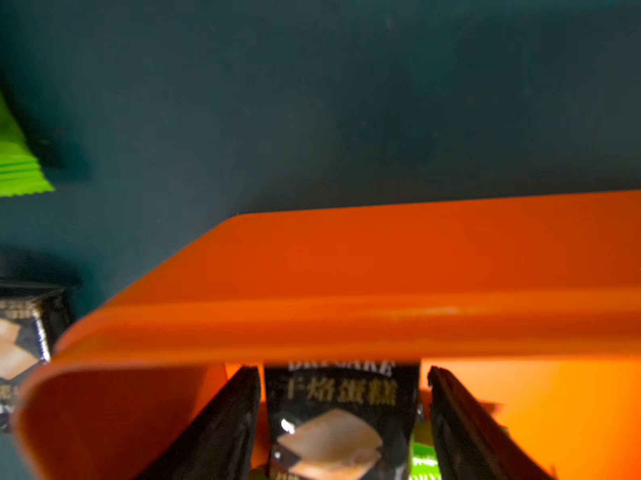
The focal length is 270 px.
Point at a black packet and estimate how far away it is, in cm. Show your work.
Pixel: (341, 407)
Opposite edges: (269, 420), (414, 420)
Span in the image = 414 − 269 = 145 px
True span ≈ 3.7 cm
Distance = focal length × true span / span in the image = 270 × 3.7 / 145 = 6.9 cm
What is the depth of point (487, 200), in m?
0.083
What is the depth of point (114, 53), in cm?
7.8
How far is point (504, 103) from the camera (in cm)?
7.5
